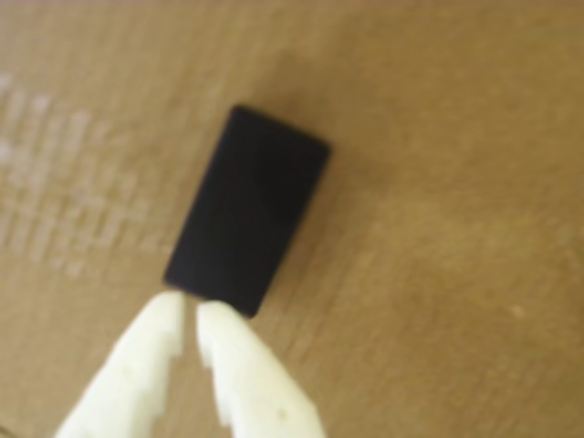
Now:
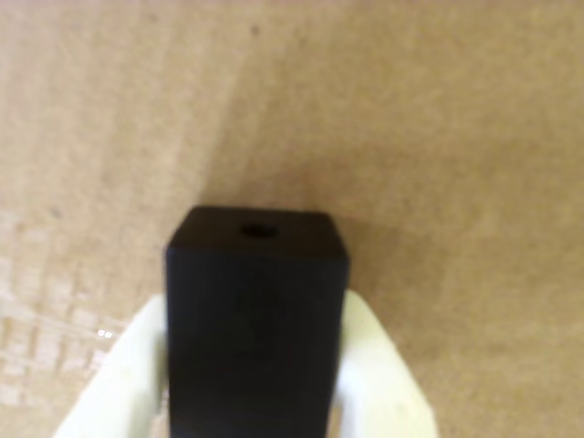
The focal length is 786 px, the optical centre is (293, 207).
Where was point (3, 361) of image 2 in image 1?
[75, 240]
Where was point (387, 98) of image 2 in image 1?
[354, 59]
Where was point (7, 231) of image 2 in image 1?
[98, 137]
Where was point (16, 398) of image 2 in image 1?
[79, 271]
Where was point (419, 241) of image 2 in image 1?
[370, 155]
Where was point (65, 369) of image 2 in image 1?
[120, 247]
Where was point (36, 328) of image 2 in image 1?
[104, 212]
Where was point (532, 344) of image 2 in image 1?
[439, 232]
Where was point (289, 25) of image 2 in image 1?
[299, 10]
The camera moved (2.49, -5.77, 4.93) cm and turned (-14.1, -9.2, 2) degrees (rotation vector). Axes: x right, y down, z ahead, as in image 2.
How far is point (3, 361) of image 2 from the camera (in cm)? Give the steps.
In image 1: (75, 240)
Lens distortion: small
Without the rotation = (75, 240) rotated by (14.1, 9.2, -2) degrees = (202, 51)
Disparity in y = 51 − 361 = -310 px
Pixels from centre = 51 − 207 = -156 px
Depth = (focal length × move down − pixels from centre × move ahead) ÷ disparity = (786 × (-5.77) − (-156) × 4.93) ÷ (-310) = (-4535.22 − (-769.08)) ÷ (-310) = -3766.14 ÷ (-310) = 12.1 cm
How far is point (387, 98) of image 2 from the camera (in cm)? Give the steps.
In image 1: (354, 59)
Lens distortion: small
Without the rotation = (354, 59) rotated by (14.1, 9.2, -2) degrees = (486, -168)
Disparity in y = -168 − 98 = -266 px
Pixels from centre = -168 − 207 = -375 px
Depth = (focal length × move down − pixels from centre × move ahead) ÷ disparity = (786 × (-5.77) − (-375) × 4.93) ÷ (-266) = (-4535.22 − (-1848.75)) ÷ (-266) = -2686.47 ÷ (-266) = 10.1 cm
